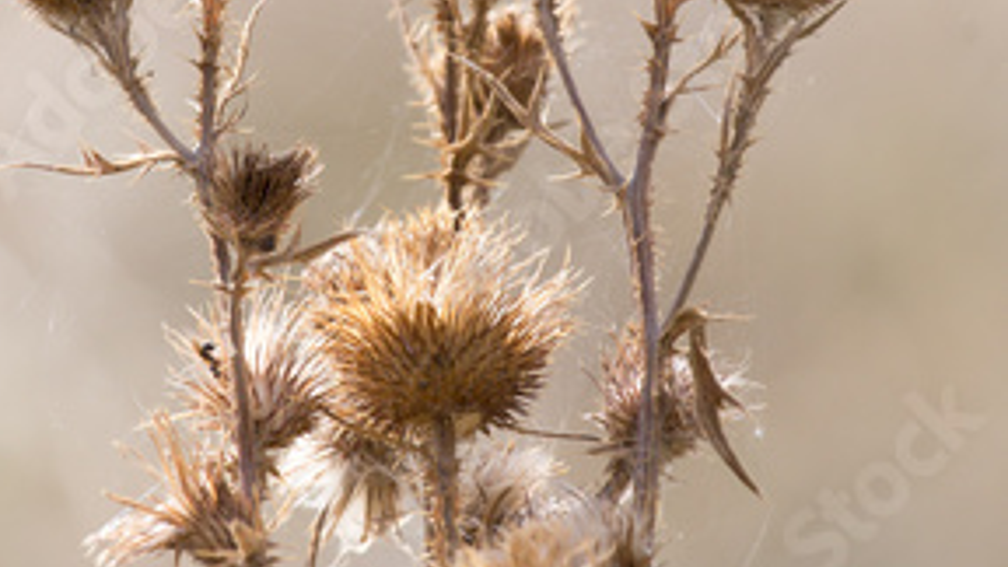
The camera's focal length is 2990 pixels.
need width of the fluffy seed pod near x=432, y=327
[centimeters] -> 3.5 centimeters
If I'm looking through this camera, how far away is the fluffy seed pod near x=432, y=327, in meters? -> 0.411 meters
